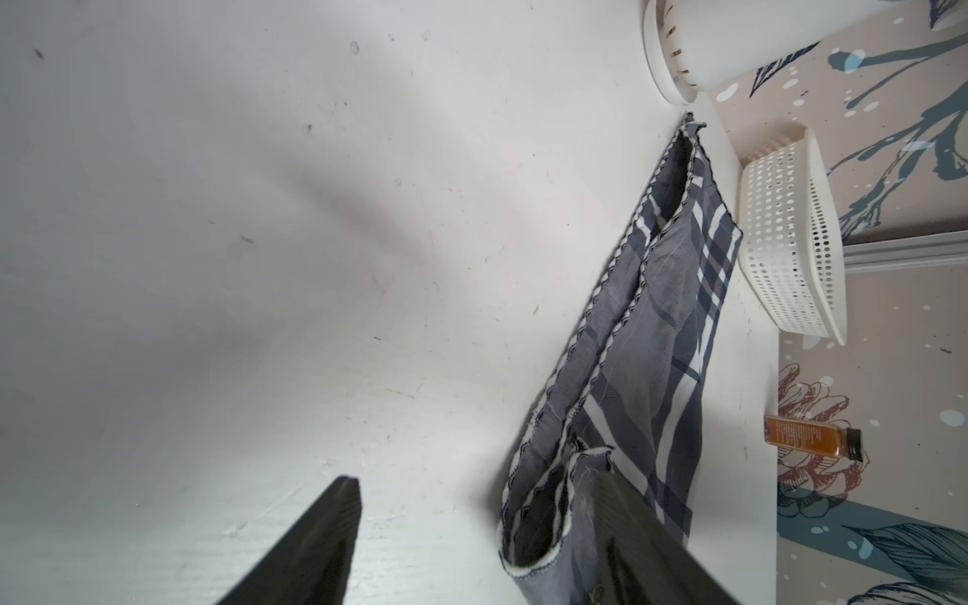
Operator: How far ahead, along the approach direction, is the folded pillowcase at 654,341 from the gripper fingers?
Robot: 19.6 centimeters
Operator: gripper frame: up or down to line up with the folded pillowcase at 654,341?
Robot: down
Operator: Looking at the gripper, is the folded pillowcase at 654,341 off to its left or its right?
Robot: right
